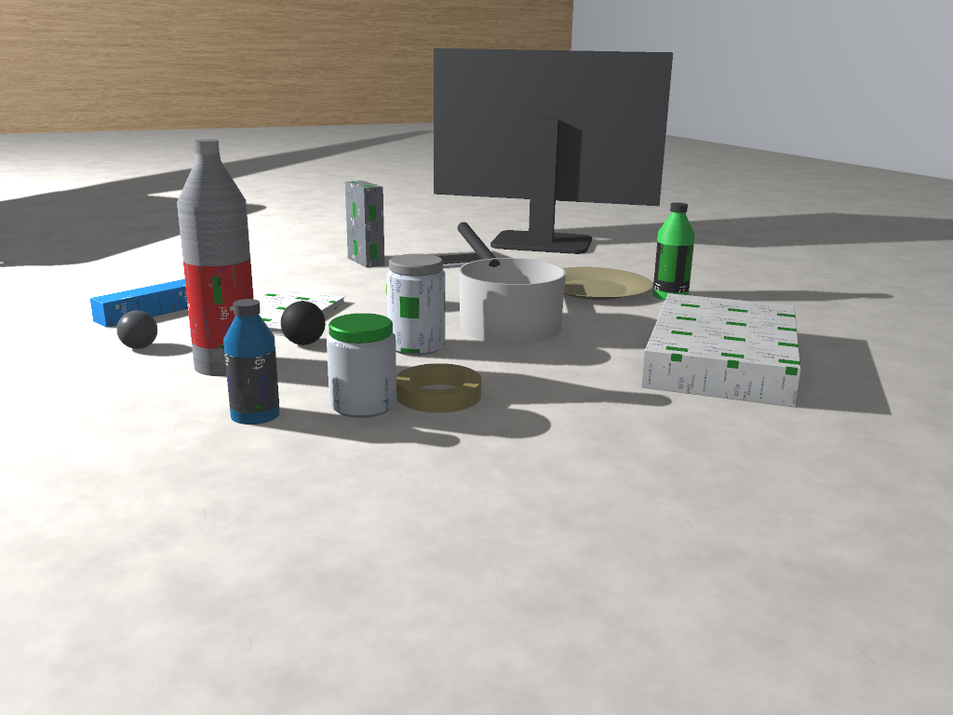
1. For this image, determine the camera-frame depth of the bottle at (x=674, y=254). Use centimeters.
153
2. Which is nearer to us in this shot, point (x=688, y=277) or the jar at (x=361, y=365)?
jar at (x=361, y=365)
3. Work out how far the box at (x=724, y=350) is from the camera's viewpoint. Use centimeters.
115
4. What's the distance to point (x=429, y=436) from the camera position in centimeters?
101
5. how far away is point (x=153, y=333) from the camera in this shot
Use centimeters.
126
